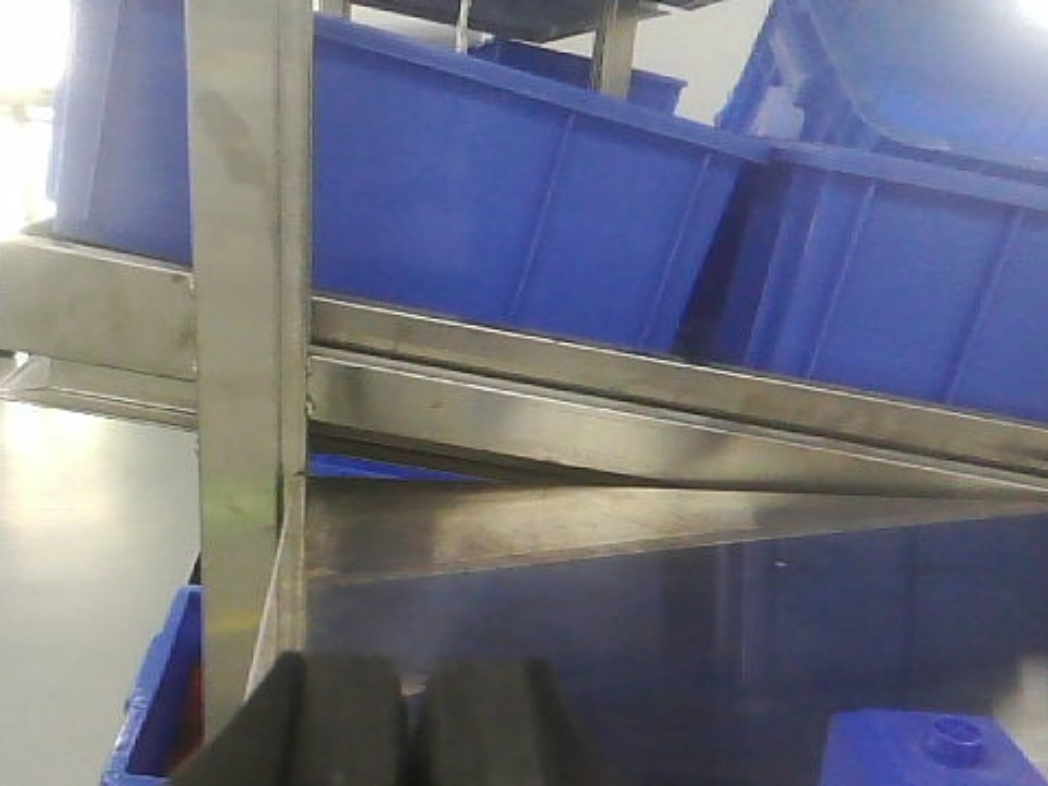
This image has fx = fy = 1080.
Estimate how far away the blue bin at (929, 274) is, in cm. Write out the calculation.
Real size ≈ 14.6 cm
Endpoints: (907, 395), (949, 170)
Apparent size = √((949 − 907)² + (395 − 170)²) = 229 px
Distance = focal length × real size ÷ apparent size = 1080 × 14.6 ÷ 229 = 68.9 cm
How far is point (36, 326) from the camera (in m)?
0.657
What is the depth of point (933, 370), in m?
0.725
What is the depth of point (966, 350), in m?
0.722
